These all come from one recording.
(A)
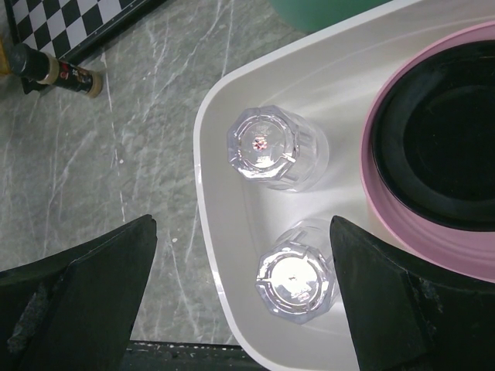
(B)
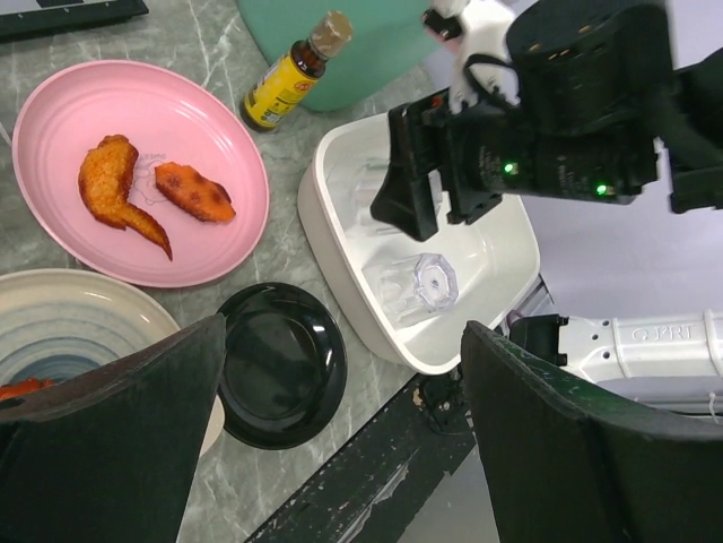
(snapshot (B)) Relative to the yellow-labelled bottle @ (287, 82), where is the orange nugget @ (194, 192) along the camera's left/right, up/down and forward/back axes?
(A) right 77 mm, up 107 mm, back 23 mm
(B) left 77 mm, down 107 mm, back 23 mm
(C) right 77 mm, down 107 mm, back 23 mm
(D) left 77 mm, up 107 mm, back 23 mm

B

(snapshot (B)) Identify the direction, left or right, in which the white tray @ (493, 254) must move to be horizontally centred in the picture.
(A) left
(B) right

A

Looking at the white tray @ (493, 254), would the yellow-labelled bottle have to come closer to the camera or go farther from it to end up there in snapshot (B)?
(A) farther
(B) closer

A

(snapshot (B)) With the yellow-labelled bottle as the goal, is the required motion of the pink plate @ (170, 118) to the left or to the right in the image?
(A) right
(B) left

A

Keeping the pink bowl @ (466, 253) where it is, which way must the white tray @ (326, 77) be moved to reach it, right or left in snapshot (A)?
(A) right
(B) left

A

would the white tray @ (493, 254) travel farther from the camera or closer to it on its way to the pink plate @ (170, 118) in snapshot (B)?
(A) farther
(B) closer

B

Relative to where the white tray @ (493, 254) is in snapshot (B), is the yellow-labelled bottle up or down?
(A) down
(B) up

B

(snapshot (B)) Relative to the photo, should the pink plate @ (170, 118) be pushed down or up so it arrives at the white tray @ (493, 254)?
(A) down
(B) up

A

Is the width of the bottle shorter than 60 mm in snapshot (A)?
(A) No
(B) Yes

B

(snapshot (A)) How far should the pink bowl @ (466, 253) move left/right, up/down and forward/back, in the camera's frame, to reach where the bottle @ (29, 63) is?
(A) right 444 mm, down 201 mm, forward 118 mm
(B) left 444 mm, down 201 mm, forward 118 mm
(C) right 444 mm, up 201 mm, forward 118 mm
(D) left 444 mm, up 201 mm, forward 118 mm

D

